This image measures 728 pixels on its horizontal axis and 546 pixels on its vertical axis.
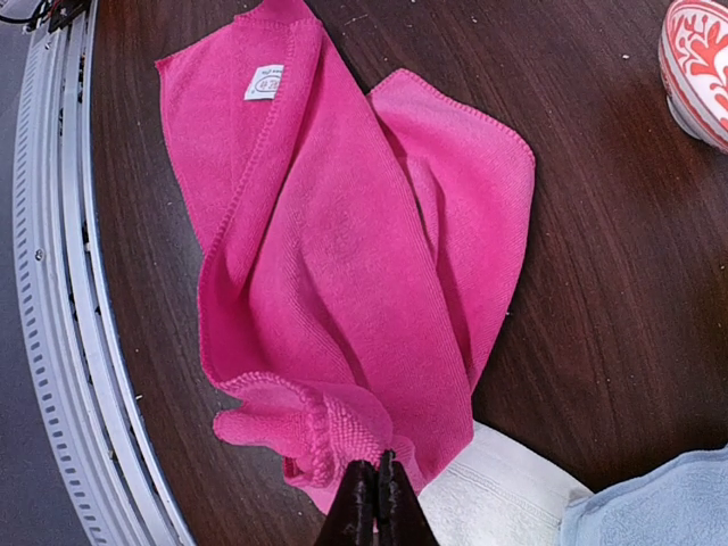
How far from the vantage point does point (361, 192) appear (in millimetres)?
199

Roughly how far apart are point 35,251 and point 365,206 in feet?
0.986

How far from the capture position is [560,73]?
0.686 ft

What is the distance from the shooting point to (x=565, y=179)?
0.662ft

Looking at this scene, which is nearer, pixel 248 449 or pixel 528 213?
pixel 528 213

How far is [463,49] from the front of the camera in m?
0.220

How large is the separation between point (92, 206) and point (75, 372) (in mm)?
133

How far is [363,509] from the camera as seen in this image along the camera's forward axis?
6.9 cm

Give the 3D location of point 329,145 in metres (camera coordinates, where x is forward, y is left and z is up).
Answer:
(0.208, 0.023, 0.070)

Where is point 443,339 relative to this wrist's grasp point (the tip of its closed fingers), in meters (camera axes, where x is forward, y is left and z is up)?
(0.088, -0.033, 0.022)

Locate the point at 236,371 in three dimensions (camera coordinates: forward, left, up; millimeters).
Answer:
(167, 62, -46)

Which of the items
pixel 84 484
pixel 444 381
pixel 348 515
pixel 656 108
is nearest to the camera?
pixel 348 515

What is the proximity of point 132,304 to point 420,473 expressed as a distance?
215mm

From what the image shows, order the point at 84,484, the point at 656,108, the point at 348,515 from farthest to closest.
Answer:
the point at 84,484 → the point at 656,108 → the point at 348,515

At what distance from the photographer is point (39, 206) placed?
26.2 cm

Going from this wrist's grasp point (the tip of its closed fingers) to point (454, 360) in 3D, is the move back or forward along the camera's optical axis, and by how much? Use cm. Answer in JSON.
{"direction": "forward", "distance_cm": 8.5}

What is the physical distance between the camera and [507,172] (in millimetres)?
188

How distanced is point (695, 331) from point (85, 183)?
1.510ft

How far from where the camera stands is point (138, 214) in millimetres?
242

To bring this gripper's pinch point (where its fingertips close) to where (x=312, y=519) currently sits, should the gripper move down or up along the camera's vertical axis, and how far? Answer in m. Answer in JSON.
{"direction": "down", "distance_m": 0.097}

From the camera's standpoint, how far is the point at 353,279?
7.49 inches

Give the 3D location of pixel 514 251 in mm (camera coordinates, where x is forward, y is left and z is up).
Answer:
(185, -73, 9)

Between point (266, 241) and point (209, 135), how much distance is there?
0.098 metres

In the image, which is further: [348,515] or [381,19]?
[381,19]

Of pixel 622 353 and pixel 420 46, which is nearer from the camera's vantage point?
pixel 622 353

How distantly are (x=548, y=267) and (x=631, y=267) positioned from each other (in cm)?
5.5

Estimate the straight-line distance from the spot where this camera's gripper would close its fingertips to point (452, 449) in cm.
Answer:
9.4
